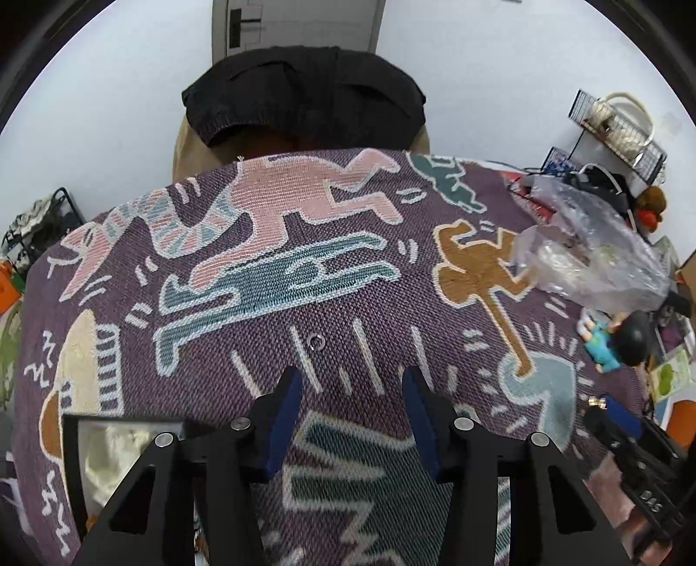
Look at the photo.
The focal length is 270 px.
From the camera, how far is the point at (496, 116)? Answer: Somewhere near 66.4 cm.
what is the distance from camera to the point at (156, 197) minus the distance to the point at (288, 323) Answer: About 3.1 cm further away.
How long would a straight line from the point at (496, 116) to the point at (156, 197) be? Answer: My estimate is 100.8 cm.
